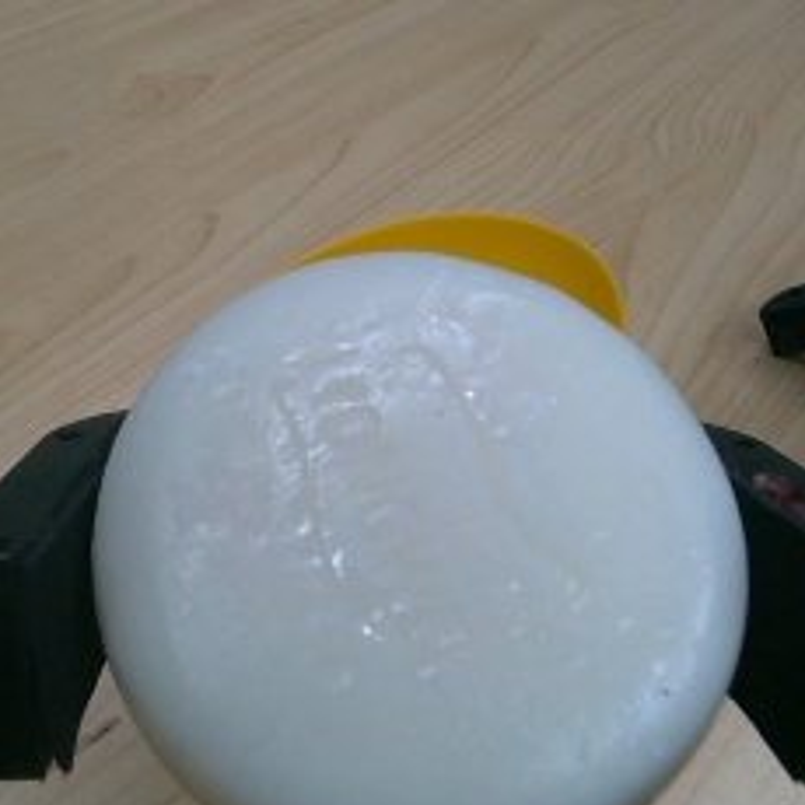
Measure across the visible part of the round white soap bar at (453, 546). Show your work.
Actual size ≈ 6.2 cm
Endpoints: (96, 546), (740, 546)
Size in pixels = 740 - 96 = 644 px
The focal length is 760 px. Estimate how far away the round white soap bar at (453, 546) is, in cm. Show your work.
Depth = focal length × actual size / size in pixels = 760 × 6.2 / 644 = 7.3 cm
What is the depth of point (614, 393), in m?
0.076
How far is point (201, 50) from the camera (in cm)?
30.9
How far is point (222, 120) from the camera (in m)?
0.287
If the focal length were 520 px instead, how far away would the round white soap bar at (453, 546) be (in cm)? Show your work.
Depth = focal length × actual size / size in pixels = 520 × 6.2 / 644 = 5.0 cm
